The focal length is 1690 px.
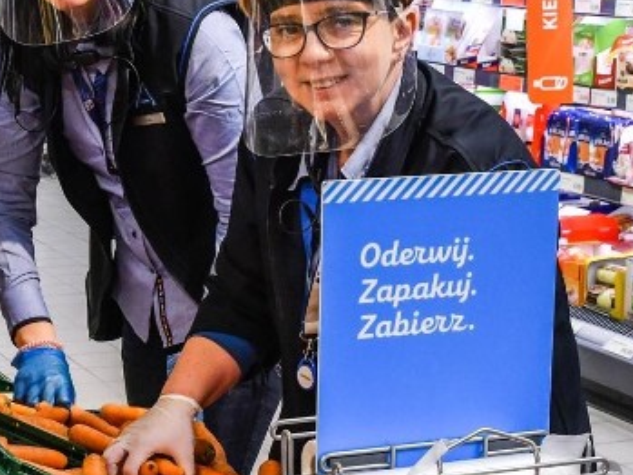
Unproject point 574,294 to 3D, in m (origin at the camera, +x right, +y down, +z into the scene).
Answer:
(0.95, 0.21, 6.27)

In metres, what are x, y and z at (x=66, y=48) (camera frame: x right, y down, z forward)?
(-0.45, -0.34, 3.04)

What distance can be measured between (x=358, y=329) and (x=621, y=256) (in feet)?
15.3

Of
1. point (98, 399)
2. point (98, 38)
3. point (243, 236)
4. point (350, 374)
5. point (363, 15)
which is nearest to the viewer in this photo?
point (350, 374)

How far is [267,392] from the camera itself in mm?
3240

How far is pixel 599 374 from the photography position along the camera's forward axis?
590 centimetres

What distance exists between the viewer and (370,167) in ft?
7.24

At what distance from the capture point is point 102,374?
241 inches

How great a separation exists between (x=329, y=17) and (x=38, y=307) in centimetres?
127

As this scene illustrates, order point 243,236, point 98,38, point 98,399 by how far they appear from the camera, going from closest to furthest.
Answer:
point 243,236 < point 98,38 < point 98,399

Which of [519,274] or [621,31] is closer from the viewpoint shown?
[519,274]

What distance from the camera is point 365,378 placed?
1.62 meters

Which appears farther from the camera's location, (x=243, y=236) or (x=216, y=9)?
(x=216, y=9)

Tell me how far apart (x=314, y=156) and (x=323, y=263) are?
27.5 inches

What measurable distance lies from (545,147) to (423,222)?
5.16 meters

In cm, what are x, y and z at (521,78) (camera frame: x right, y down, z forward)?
(82, -63, 678)

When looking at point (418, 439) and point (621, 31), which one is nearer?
point (418, 439)

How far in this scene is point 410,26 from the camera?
7.34ft

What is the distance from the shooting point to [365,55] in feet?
7.07

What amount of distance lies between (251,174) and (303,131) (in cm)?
25

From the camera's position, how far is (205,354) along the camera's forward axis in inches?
99.0

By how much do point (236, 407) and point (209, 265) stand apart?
0.28 meters

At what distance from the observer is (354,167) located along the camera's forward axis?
2.20m
